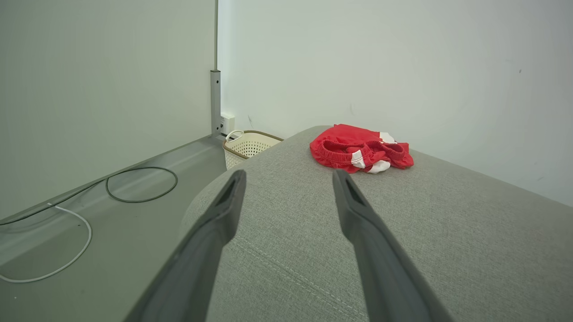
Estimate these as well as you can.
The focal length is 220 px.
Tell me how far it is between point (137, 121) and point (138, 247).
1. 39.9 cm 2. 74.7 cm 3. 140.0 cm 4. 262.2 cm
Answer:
1
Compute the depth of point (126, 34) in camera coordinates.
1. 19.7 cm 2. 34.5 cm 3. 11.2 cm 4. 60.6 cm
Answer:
4
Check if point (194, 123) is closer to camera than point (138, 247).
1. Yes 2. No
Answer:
2
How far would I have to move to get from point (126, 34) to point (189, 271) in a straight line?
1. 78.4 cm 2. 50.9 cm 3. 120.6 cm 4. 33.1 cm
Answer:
1
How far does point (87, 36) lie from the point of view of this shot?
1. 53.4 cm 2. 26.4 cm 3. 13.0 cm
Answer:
1
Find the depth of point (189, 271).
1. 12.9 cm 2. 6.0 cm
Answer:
2
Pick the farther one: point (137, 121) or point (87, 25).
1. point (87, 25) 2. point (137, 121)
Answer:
2
